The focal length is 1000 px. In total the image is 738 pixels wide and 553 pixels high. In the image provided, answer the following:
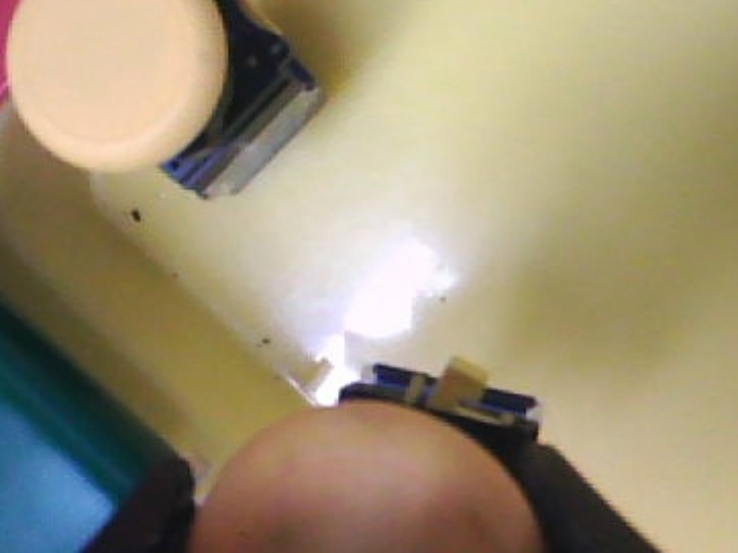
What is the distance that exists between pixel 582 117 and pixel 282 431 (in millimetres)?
152

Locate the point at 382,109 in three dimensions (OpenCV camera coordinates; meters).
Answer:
(0.003, -0.040, 0.240)

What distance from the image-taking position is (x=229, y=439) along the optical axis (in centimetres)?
22.1

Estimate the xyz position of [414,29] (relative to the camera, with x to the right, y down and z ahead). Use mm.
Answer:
(11, -59, 238)

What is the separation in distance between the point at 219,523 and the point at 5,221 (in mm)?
154

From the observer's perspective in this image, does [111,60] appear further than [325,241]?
No

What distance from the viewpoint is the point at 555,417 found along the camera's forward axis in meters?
0.234

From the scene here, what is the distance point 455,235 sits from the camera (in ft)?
0.779

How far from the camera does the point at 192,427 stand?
217mm

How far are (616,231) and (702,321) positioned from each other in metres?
0.027

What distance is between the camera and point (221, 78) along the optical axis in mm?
172

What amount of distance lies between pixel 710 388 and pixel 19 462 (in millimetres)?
147

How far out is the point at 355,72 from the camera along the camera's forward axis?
0.241 m

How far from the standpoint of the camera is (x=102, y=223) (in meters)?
0.248

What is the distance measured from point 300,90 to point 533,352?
8.0cm

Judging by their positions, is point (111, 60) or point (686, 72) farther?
point (686, 72)

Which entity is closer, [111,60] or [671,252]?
[111,60]

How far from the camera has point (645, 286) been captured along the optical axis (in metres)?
0.230

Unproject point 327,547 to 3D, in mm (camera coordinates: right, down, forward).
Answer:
(-4, 24, 91)

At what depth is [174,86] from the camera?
0.168 meters

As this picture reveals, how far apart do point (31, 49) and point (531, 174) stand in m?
0.115
